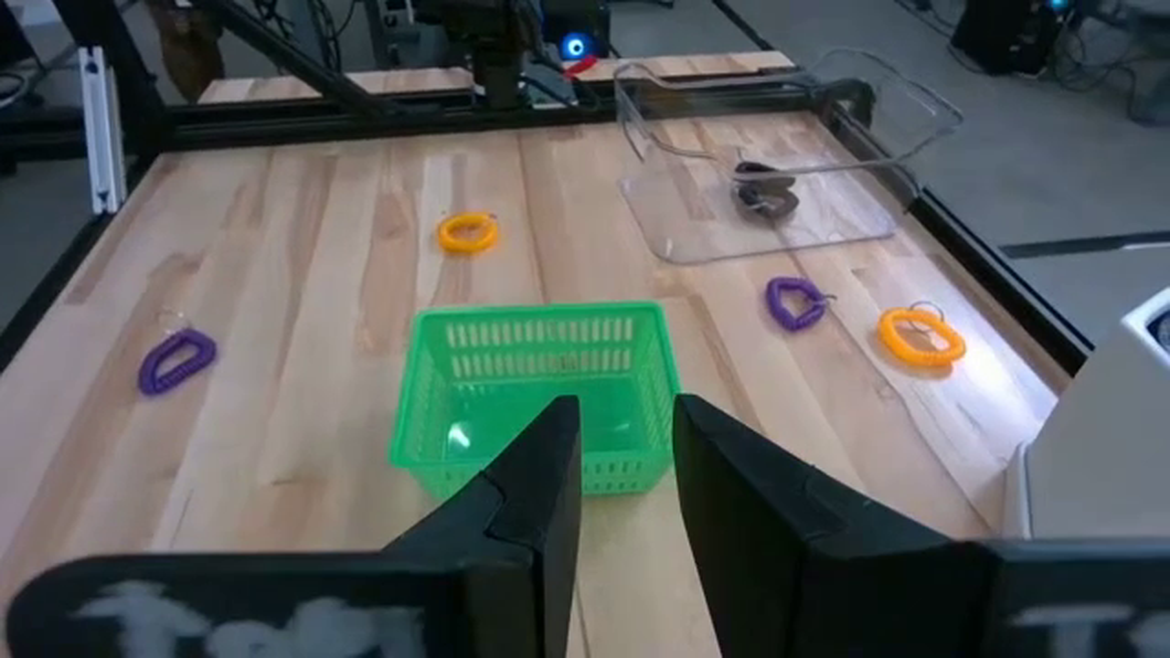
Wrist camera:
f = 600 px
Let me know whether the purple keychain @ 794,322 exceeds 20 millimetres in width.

Yep

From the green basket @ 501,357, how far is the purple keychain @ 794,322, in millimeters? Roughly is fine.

~216 millimetres

